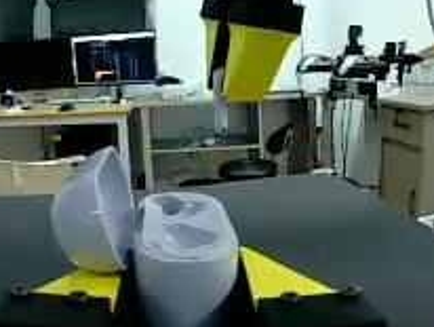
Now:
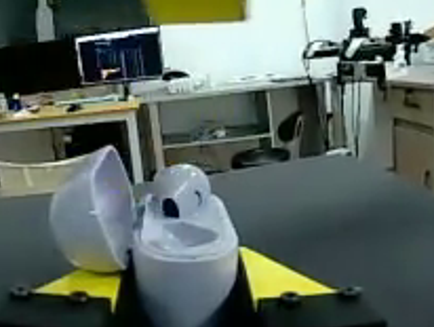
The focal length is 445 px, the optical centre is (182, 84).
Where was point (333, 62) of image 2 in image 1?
[326, 77]
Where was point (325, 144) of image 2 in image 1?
[313, 158]
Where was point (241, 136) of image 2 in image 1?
[230, 145]
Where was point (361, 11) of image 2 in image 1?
[357, 29]
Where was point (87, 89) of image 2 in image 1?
[80, 89]
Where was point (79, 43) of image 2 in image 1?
[74, 43]
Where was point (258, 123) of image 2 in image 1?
[247, 133]
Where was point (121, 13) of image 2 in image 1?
[117, 15]
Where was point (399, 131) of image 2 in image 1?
[387, 150]
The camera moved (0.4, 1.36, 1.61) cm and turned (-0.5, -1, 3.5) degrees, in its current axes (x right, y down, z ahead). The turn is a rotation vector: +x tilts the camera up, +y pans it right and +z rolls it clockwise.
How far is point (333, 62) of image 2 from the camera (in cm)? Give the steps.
Same point in image 1: (326, 77)
Lens distortion: too large to triangulate
Depth ≈ 246.9 cm
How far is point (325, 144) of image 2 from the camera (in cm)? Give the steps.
Same point in image 1: (313, 158)
Lens distortion: too large to triangulate
Depth ≈ 254.4 cm
